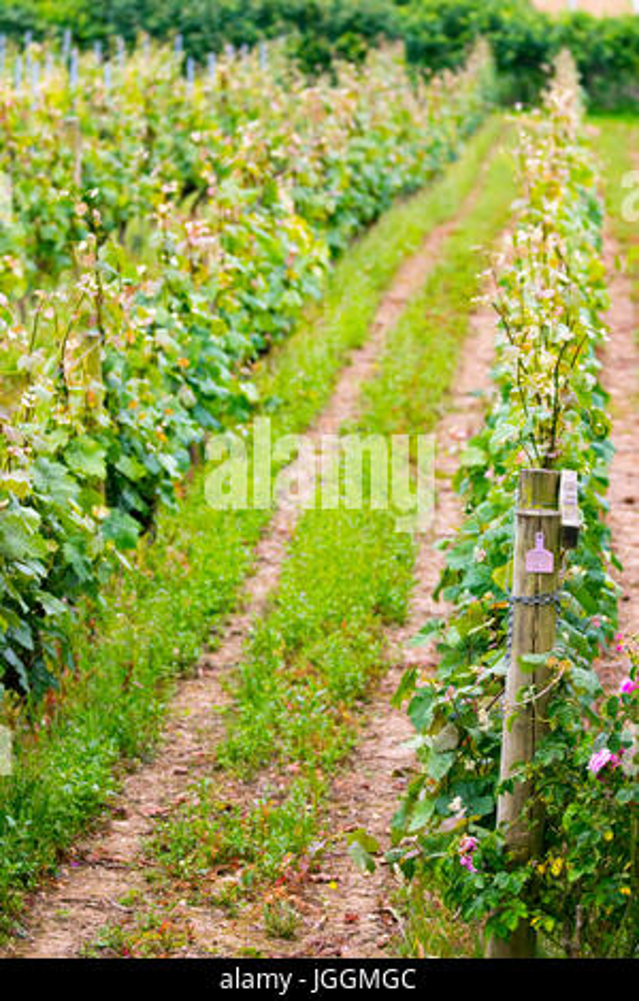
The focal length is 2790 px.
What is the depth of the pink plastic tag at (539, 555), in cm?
779.7
